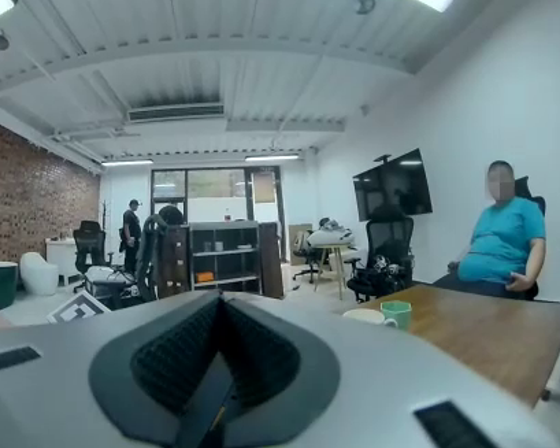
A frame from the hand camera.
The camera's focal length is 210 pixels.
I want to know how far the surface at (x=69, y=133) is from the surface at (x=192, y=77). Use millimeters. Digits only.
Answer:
2412
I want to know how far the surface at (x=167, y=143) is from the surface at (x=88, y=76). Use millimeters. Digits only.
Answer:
1987
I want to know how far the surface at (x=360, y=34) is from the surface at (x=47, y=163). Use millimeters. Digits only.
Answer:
5223
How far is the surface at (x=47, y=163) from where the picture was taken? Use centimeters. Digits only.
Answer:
203.9
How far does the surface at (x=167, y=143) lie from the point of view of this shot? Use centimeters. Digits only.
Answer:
326.2
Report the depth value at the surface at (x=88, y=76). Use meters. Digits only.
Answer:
1.280
